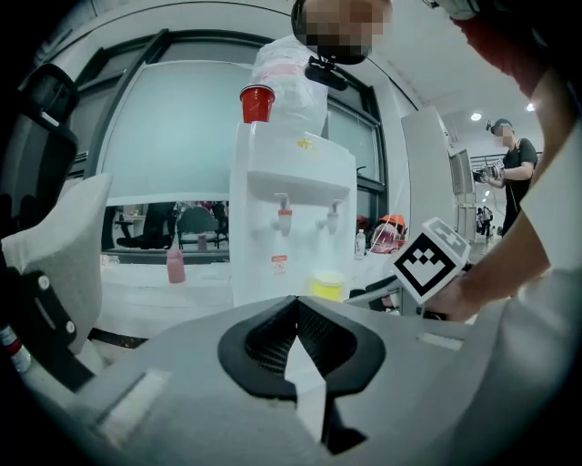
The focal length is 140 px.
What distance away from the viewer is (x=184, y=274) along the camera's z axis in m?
0.498

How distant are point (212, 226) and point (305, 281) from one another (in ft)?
2.542

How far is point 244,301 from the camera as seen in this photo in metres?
0.226

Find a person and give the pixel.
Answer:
(519, 165)

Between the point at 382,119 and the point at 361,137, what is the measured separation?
492 mm

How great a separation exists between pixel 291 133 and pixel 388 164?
1.574 m

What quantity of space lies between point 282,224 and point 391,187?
5.095 feet

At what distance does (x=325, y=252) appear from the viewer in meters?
0.324

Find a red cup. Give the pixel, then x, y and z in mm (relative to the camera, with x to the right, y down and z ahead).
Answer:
(256, 103), at (-62, -232, 196)

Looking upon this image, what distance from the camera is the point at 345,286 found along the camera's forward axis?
1.100 ft

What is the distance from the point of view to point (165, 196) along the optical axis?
25.85 inches

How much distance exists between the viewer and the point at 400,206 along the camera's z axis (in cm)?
115.1

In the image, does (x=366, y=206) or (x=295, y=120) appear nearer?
(x=295, y=120)

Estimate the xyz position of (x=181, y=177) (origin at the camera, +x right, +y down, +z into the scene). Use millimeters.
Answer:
(-677, -323, 687)

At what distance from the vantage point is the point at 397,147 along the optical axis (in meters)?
1.111

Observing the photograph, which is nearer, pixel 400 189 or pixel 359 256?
pixel 359 256

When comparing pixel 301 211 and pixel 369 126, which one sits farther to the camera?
pixel 369 126

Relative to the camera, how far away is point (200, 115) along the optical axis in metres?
0.659

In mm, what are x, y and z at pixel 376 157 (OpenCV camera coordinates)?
(969, -801, 1292)
